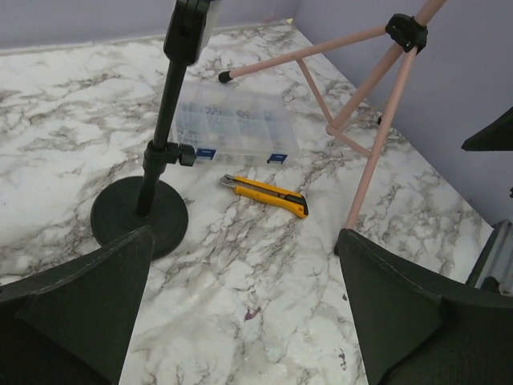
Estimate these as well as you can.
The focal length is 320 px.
Still short of the mic holder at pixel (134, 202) after the jaws advance 12 cm straight ahead? -> Yes
From the tips of the fingers, how far forward along the approach axis is the yellow-and-black utility knife? Tell me briefly. -> About 23.0 cm along the axis.
Would the gripper have to move left or right to meet the yellow-and-black utility knife? Tell me briefly. -> Hmm, right.
